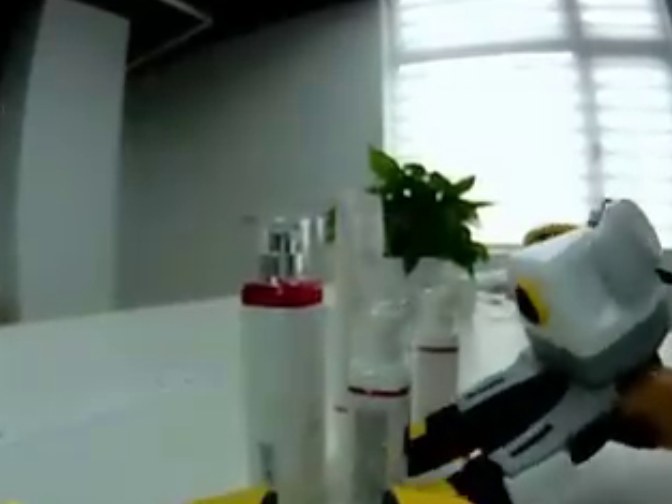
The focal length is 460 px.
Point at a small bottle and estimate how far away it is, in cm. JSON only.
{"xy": [280, 303], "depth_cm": 23.3}
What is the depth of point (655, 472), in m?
0.232
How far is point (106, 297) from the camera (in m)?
2.631
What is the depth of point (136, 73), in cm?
357.2
